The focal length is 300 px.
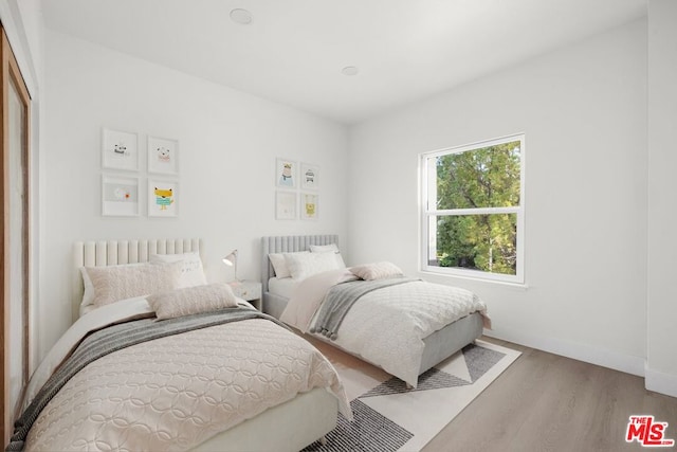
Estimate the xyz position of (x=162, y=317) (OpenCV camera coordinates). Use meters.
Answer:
(-1.10, 0.57, 1.90)

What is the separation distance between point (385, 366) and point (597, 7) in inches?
121

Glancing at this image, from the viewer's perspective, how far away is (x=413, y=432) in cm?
176

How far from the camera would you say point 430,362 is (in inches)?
92.2

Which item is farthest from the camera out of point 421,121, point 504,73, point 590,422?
point 421,121

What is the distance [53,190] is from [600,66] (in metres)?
4.61

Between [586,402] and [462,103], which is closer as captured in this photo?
[586,402]

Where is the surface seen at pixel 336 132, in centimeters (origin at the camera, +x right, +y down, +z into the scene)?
(-2, -143, 466)

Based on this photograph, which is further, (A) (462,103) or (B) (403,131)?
(B) (403,131)

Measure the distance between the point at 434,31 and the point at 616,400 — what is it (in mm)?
3005

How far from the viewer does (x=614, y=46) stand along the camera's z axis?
2488 mm

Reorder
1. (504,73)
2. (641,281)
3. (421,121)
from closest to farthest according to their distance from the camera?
(641,281), (504,73), (421,121)

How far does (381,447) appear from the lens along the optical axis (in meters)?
1.64

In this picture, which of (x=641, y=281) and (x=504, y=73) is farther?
(x=504, y=73)

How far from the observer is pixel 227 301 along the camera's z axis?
219 centimetres

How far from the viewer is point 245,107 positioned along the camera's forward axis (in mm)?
3611

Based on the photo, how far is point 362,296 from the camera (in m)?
2.67

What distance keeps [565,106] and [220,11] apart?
299 centimetres

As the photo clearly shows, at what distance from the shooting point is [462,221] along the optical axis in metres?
3.62

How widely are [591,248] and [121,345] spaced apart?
348 cm

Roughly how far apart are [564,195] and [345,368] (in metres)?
2.48

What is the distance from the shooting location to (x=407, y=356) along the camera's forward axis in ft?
7.07

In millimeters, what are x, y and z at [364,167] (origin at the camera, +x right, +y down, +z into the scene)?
(390, -875, 4574)
